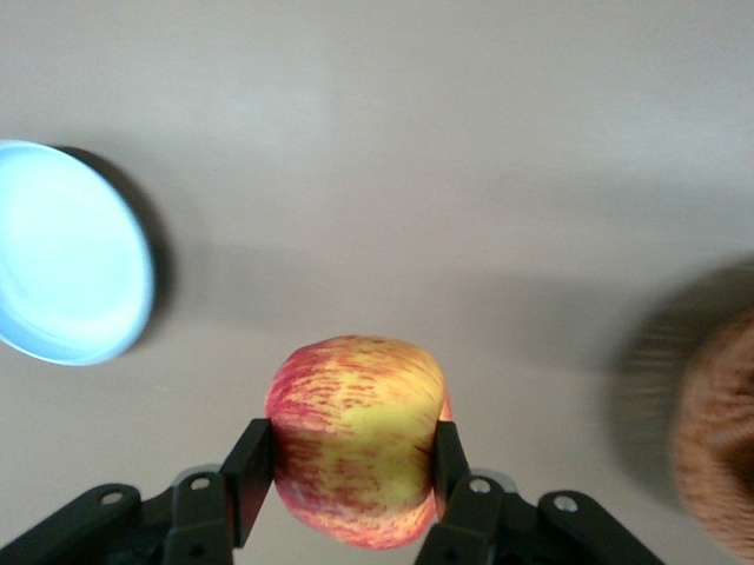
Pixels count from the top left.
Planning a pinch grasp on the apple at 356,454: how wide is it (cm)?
5.0 cm.
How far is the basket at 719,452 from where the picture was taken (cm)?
35.0 cm.
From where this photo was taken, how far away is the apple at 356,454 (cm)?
13.1 cm.
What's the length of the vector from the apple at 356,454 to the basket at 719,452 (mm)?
356 mm.
